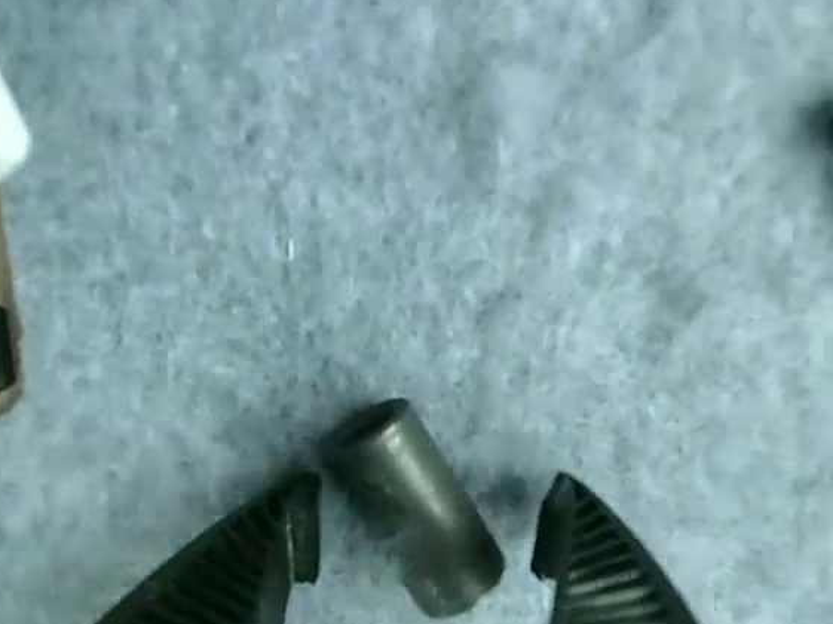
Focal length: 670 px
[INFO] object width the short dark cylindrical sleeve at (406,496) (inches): 0.7
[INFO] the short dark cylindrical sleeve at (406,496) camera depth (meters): 0.109
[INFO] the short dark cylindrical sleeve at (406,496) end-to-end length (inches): 1.5
